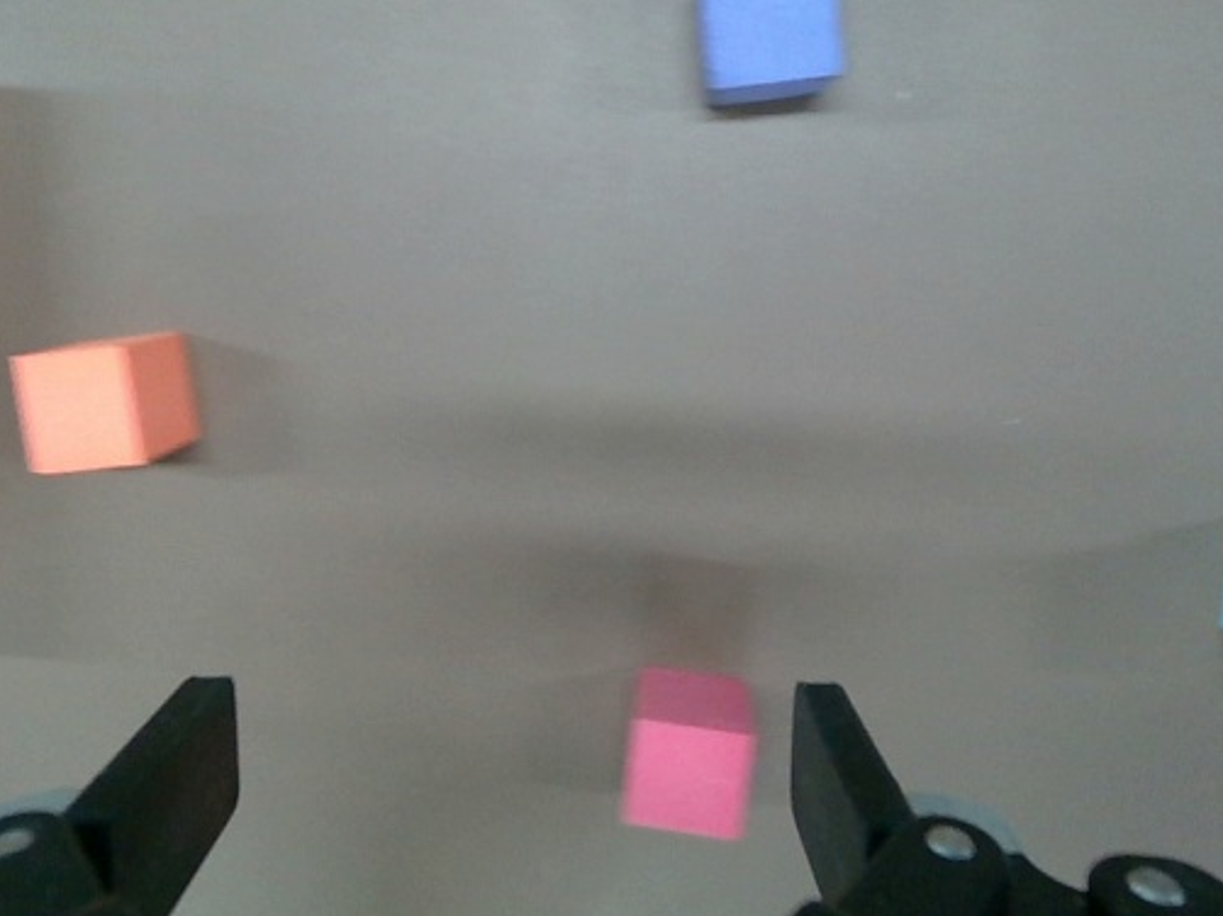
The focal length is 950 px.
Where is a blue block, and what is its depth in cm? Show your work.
Position in the image: (768, 1)
Edge pixels: (700, 31), (838, 17)
Apparent size = √((838 - 700)² + (31 - 17)²) = 139 px
True size ≈ 6.1 cm
Depth = focal length · true size / apparent size = 950 · 6.1 / 139 = 41.7 cm
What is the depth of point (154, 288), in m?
0.53
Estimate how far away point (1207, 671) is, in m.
0.50
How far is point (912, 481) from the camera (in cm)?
50.4
